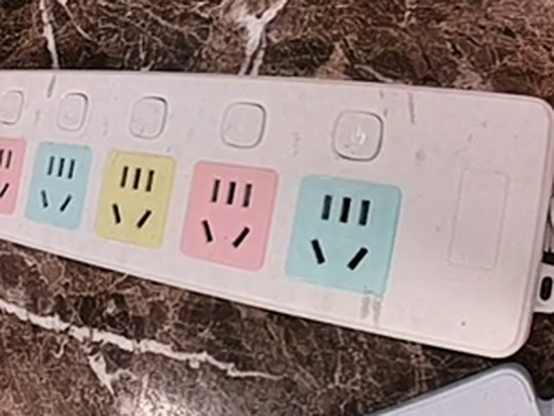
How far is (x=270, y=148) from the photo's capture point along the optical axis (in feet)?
0.683

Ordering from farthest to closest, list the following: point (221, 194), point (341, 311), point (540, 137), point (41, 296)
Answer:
point (41, 296) → point (221, 194) → point (341, 311) → point (540, 137)

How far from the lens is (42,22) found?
12.18 inches

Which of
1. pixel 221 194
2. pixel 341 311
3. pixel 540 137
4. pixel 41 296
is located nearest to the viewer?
pixel 540 137

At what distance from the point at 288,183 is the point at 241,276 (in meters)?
0.035

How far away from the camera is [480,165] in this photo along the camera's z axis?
177 mm

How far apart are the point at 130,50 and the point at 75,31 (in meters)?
0.041

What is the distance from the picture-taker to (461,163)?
0.590 feet

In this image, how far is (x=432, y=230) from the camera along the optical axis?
18.2cm

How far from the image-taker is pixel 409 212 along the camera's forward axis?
0.185 meters

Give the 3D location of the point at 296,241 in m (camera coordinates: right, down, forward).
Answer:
(0.006, 0.011, 0.200)

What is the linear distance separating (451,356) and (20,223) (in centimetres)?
18.4

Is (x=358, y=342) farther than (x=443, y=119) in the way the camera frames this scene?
Yes

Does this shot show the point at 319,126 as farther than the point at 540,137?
Yes

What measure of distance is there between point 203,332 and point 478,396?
0.381 ft

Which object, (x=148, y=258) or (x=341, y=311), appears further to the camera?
(x=148, y=258)

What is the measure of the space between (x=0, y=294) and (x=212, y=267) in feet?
0.499

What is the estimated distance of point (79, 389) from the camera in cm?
27.3

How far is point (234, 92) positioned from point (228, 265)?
6.0 centimetres

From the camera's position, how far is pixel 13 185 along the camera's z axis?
0.261m

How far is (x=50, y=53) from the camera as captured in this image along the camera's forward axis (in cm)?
30.4

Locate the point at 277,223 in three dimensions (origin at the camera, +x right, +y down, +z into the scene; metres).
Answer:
(0.000, 0.005, 0.204)

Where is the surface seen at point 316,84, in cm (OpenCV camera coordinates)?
(1.3, -4.1, 20.4)
